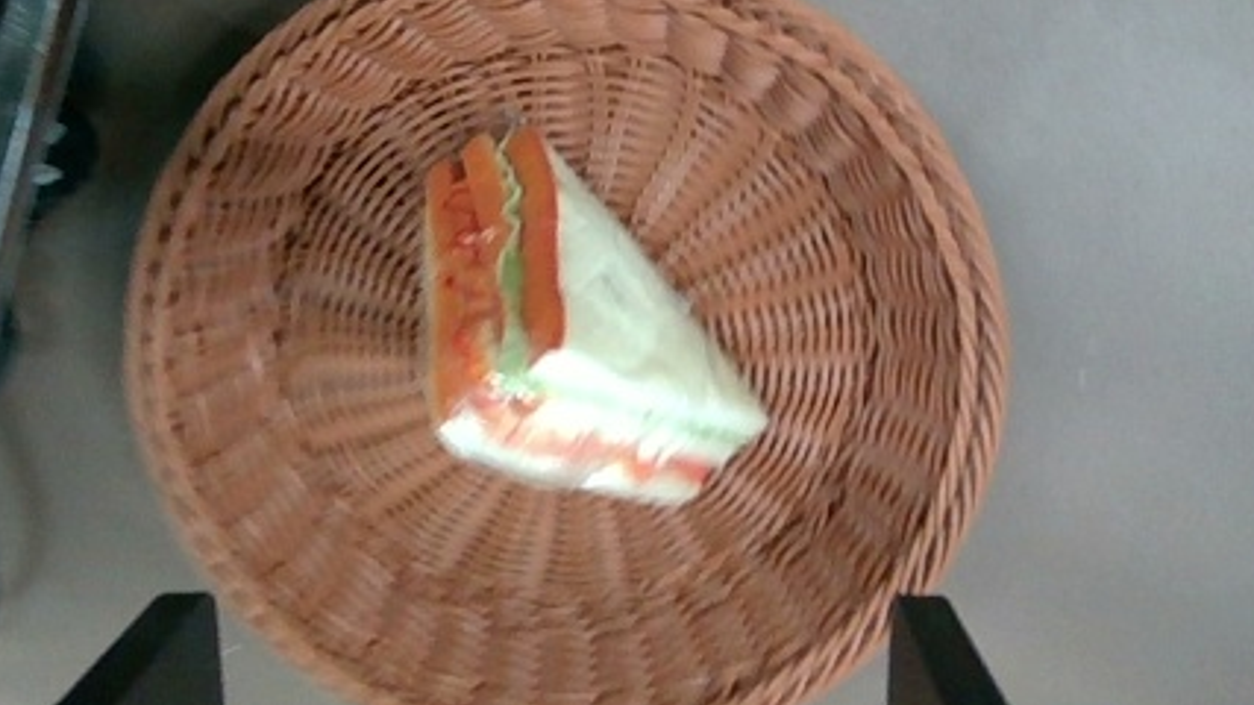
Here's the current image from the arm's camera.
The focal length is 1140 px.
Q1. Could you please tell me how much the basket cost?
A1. I'm sorry, but I can't tell the basket's price from the photo.

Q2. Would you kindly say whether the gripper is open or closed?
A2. The gripper is open, with its two dark fingers spread wide apart.

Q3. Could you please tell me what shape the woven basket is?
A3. The woven basket is round.

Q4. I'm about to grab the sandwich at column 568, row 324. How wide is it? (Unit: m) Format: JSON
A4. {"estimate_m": 0.131}

